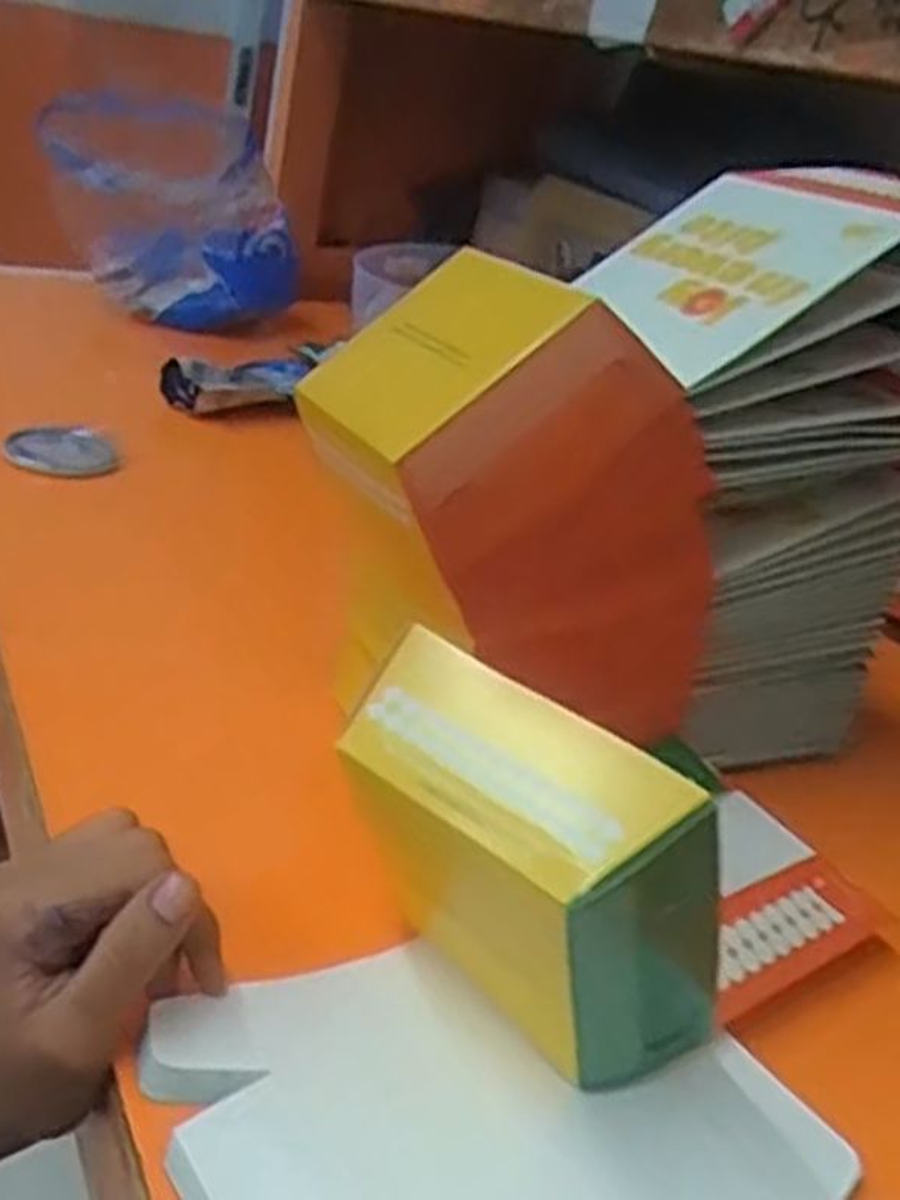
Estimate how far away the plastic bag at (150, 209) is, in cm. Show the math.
Endpoints: (57, 209), (284, 211)
Actual size ≈ 19.5 cm
Size in pixels = sqrt((284 - 57)^2 + (211 - 209)^2) = 227 px
Focal length ≈ 1200 px
Depth = focal length * actual size / size in pixels = 1200 * 19.5 / 227 = 103.1 cm
